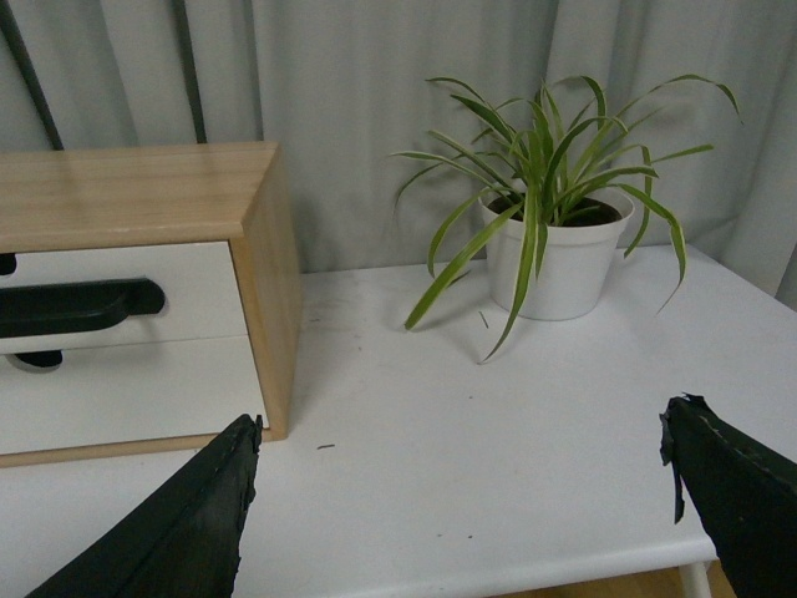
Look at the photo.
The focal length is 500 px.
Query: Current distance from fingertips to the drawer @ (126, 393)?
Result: about 396 millimetres
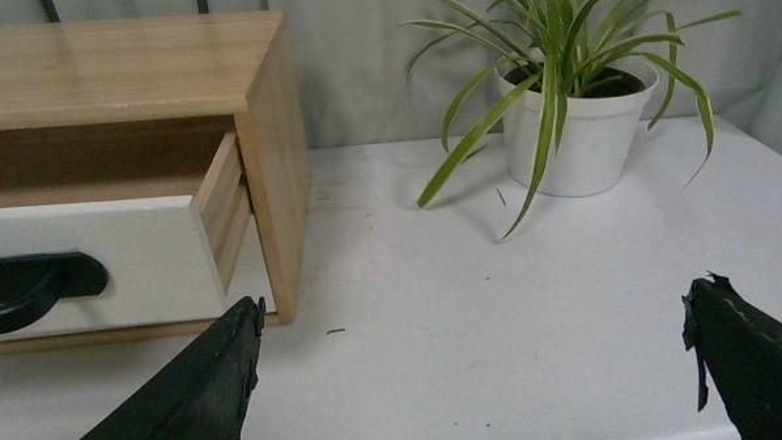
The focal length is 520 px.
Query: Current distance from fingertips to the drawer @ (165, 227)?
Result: about 216 millimetres
